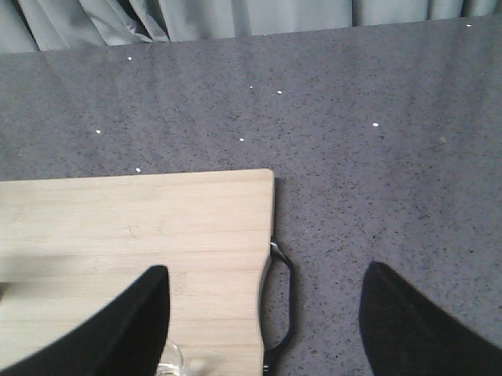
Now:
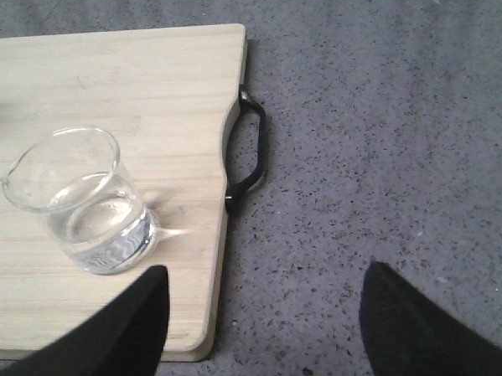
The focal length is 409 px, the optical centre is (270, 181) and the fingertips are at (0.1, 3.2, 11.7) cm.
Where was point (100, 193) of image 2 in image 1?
out of view
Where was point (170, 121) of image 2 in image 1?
[211, 278]
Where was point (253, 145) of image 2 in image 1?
[284, 298]
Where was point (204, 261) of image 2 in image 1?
out of view
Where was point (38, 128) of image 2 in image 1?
[97, 284]
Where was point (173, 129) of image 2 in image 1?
[215, 288]
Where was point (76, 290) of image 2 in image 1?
out of view
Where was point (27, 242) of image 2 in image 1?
out of view
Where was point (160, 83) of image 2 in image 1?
[201, 235]
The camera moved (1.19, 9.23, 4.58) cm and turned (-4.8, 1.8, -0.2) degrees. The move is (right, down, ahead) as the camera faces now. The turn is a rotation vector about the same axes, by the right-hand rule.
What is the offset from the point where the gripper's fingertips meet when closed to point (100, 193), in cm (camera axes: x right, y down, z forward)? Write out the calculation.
In image 1: out of view, so can't triangulate
Estimated depth ≈ 17.3 cm
Right of the camera = (x - centre x) * depth / focal length = (100 - 270) * 17.3 / 409 = -7.2 cm
Down from the camera = (y - centre y) * depth / focal length = (193 - 181) * 17.3 / 409 = 0.5 cm
From the fingertips = (right, down, depth) - fingertips = (-7.2, 0.5, 17.3) - (0.1, 3.2, 11.7) = (-7.3, -2.7, 5.6) cm
Between the fingers? no
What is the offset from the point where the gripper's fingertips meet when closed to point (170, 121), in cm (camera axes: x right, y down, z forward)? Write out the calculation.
In image 1: (211, 278)
Lens distortion: small
Corrected for the turn = (211, 278) rotated by (4.8, -1.8, 0.2) degrees = (199, 243)
Shift in y = 243 - 121 = 122 px
Pixels from centre = 243 - 181 = 62 px
Depth = (focal length * move down - pixels from centre * move ahead) / shift = (409 * 9.23 - 62 * 4.58) / 122 = (3775.07 - 283.96) / 122 = 3491.11 / 122 = 28.6 cm
Right of the camera = (x - centre x) * depth / focal length = (170 - 270) * 28.6 / 409 = -7.0 cm
Down from the camera = (y - centre y) * depth / focal length = (121 - 181) * 28.6 / 409 = -4.2 cm
From the fingertips = (right, down, depth) - fingertips = (-7.0, -4.2, 28.6) - (0.1, 3.2, 11.7) = (-7.1, -7.4, 16.9) cm
Between the fingers? no
